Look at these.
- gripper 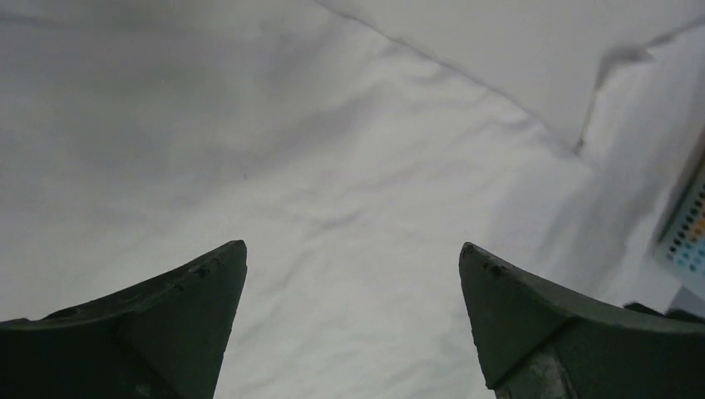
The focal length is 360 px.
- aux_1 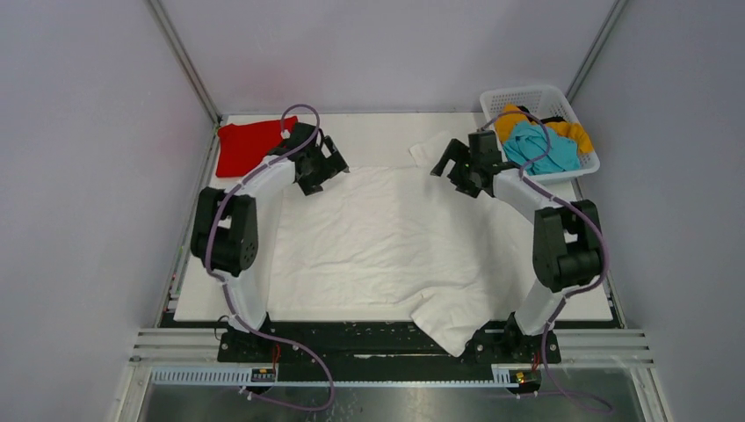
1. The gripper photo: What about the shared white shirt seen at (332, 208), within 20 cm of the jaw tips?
Yep
